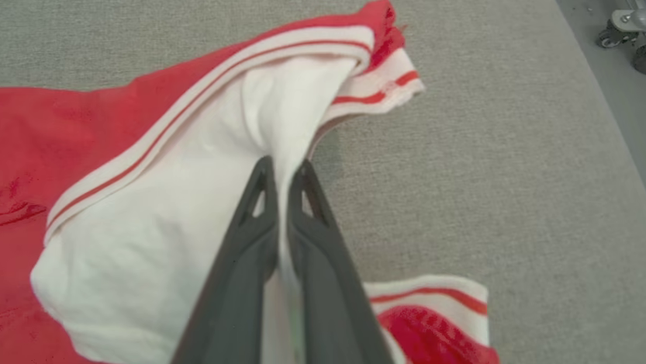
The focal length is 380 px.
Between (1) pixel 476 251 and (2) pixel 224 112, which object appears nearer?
(2) pixel 224 112

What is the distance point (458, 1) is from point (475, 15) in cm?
1.5

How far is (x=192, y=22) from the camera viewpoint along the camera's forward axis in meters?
0.218

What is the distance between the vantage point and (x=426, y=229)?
0.683ft

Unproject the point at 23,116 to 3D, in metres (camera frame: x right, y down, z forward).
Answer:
(-0.153, -0.033, 0.176)

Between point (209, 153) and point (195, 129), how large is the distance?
0.035 ft

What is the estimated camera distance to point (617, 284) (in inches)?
8.58

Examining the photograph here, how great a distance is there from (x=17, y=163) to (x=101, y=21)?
0.097 m

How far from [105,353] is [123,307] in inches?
0.95

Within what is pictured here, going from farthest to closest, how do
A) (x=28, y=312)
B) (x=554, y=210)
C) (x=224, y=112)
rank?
(x=554, y=210) > (x=28, y=312) > (x=224, y=112)

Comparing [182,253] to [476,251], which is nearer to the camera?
[182,253]

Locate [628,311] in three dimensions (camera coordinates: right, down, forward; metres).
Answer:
(0.160, 0.068, 0.214)

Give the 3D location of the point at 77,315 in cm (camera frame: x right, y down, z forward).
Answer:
(-9.2, 5.0, 13.7)

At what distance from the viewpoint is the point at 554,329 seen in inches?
8.05

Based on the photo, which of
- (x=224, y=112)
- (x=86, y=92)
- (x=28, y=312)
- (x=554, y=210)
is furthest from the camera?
(x=554, y=210)

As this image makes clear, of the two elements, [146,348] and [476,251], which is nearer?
[146,348]

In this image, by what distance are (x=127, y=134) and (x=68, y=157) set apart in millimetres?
31

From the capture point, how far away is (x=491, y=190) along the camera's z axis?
8.71 inches

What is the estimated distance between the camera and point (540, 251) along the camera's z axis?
0.217 meters

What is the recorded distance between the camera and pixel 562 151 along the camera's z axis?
0.239m

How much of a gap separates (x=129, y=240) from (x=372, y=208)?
0.398ft

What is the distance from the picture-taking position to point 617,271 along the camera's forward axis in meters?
0.221

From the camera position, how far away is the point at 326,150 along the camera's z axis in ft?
0.686
